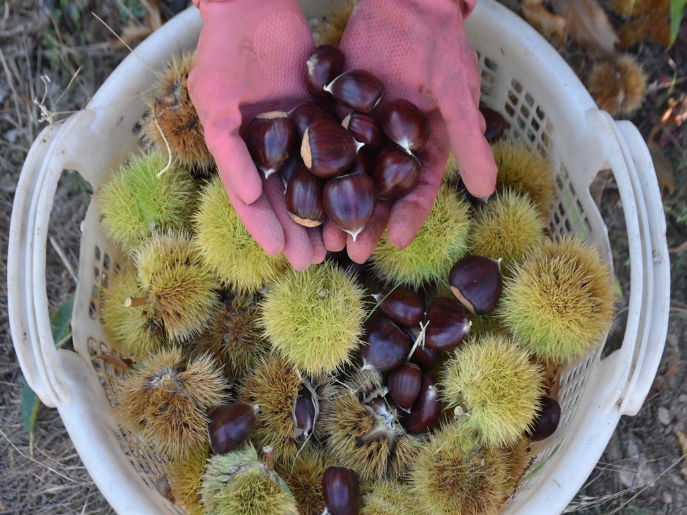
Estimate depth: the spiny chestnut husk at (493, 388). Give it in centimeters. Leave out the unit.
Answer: 43.5
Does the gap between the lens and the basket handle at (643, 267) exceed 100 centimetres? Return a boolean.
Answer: false
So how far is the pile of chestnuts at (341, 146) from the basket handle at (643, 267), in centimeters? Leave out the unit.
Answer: 19.0
